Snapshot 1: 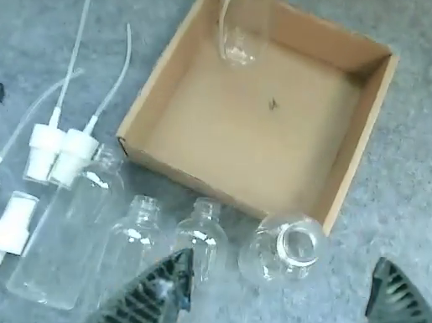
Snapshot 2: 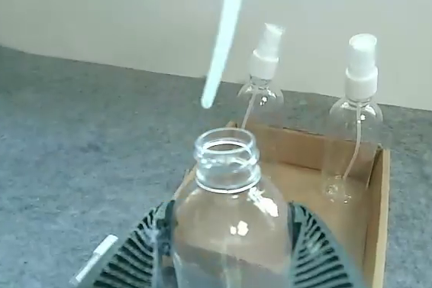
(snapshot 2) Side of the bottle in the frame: right.
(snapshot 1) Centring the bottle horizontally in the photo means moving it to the right.
